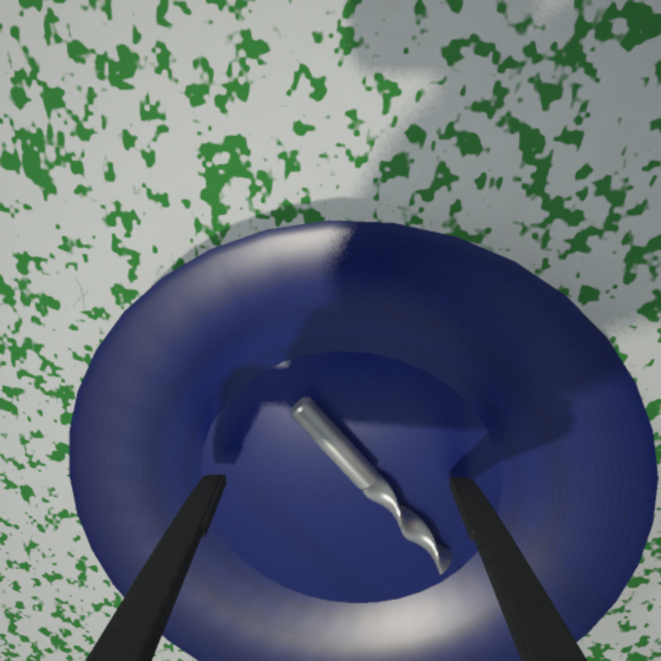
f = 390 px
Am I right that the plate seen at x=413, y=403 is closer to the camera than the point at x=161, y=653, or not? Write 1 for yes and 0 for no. 1
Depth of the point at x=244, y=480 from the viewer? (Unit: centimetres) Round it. 15cm or so.
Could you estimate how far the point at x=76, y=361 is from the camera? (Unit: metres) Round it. 0.14m from the camera.
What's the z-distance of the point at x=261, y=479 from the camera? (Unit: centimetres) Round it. It's about 15cm away.
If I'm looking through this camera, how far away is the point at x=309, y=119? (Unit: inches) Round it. Approximately 4in.
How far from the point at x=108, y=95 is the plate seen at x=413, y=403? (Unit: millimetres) ~135mm
